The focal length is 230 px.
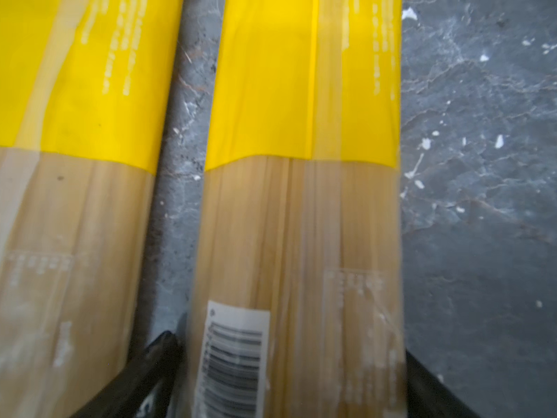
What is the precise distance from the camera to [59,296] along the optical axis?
0.07 metres

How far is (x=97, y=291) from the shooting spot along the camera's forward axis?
81mm

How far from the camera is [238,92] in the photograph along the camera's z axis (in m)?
0.09

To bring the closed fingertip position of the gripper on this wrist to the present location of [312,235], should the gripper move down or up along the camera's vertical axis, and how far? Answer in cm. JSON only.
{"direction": "up", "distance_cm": 4.2}

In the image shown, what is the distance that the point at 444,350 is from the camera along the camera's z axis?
0.322 feet

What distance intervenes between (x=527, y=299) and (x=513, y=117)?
83 millimetres

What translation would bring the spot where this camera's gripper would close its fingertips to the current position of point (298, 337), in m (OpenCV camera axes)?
(0.007, -0.016, -0.027)

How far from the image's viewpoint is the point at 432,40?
12.7cm

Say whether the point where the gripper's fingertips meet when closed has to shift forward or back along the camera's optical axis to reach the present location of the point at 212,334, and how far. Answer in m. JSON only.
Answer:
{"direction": "back", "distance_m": 0.021}

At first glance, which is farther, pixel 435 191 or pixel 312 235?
pixel 435 191

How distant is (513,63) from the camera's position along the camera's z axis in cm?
12.6

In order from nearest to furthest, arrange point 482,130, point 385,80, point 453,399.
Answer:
point 453,399 → point 385,80 → point 482,130

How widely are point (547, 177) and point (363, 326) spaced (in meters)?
0.12

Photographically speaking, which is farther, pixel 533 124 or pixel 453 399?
pixel 533 124

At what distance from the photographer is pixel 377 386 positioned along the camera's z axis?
0.214 ft

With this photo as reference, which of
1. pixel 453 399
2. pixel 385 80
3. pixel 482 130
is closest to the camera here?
pixel 453 399

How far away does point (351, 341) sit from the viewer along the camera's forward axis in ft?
0.22

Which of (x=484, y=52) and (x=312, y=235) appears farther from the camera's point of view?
(x=484, y=52)

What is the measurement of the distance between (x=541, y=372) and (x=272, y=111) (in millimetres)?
147

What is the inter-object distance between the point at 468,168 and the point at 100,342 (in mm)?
169

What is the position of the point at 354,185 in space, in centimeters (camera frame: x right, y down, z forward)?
(2.6, -0.7, 8.0)

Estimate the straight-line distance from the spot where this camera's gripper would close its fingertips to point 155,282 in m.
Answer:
0.06

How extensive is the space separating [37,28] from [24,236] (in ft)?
0.26

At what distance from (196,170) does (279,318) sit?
0.07m

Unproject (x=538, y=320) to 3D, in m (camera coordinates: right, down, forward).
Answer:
(0.112, 0.045, 0.101)

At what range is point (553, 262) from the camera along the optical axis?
0.11 metres

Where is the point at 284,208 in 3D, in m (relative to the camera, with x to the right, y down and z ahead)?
(0.002, 0.000, 0.078)
